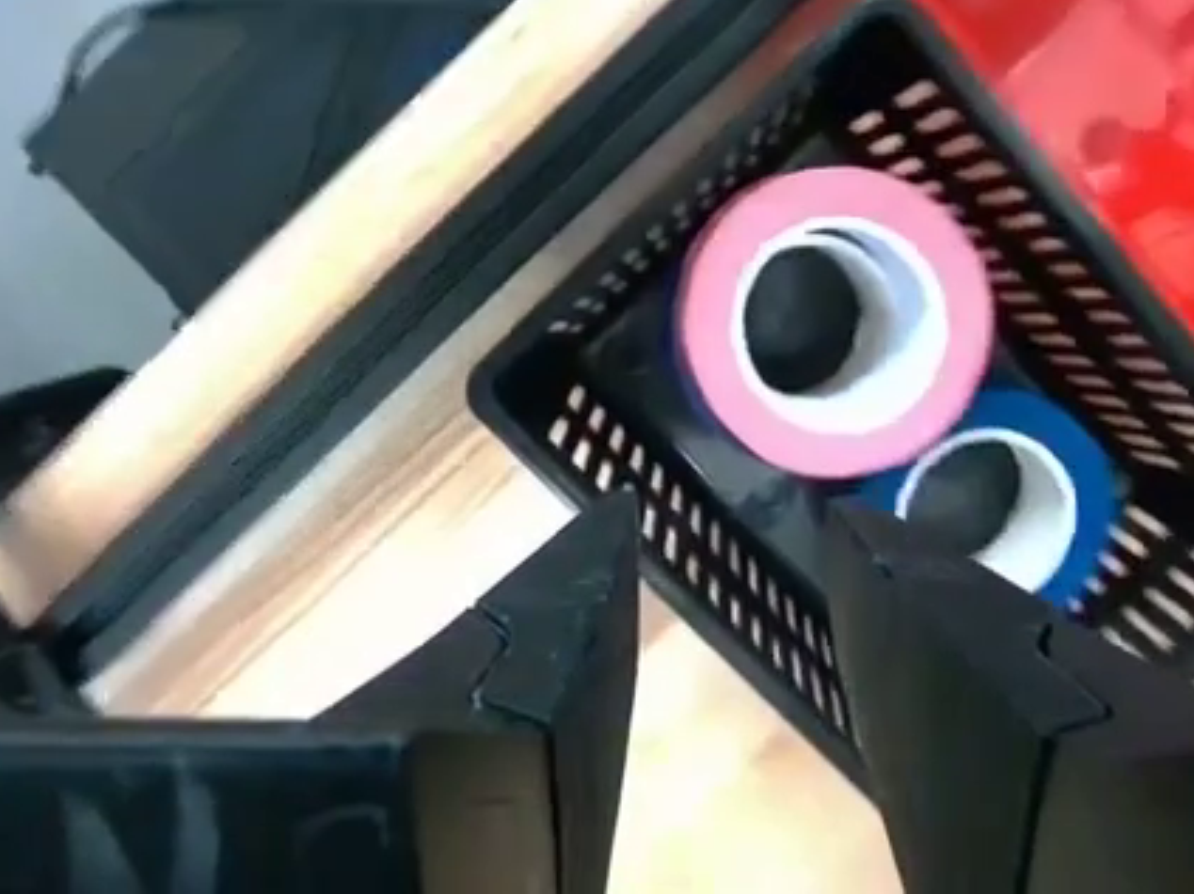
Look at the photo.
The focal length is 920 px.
The width of the pink tape roll is 6 centimeters.
From the viewpoint of this photo, the pink tape roll is 18 centimeters away.
